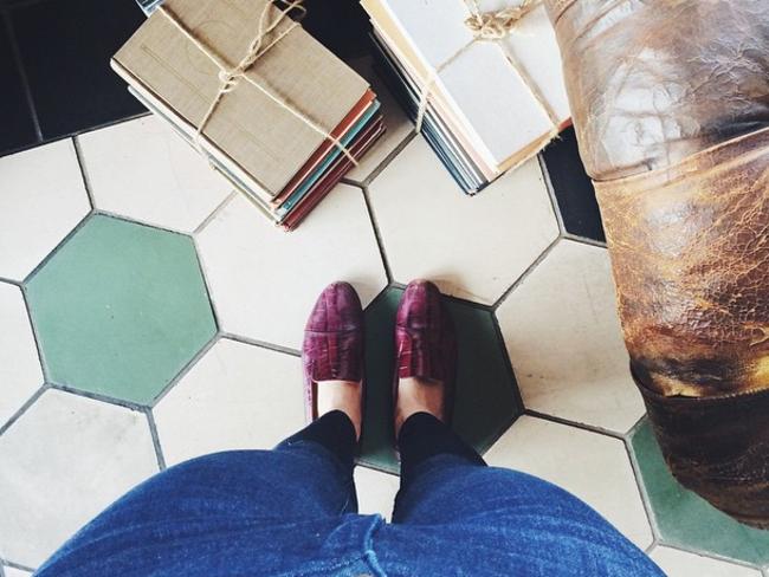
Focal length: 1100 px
[request] Roughly how far is the green hexagonal tile seen at <121, 310> from the hexagonal floor tile seen at <570, 339> in the actual scene, in m?
[reply] 0.64 m
[request] Please compute the straight-line distance between the burgundy leather loafer seen at <426, 342> and pixel <743, 121>. In m, please.
[reply] 0.57 m
[request] Find the depth of the burgundy leather loafer seen at <426, 342>. In m, please.
[reply] 1.52 m
[request] What depth would a depth sensor at the camera report for the hexagonal floor tile seen at <570, 339>, in m?
[reply] 1.55 m
[request] How far away does the green hexagonal tile seen at <121, 310> sit from the point where this was shot, in m?
[reply] 1.57 m
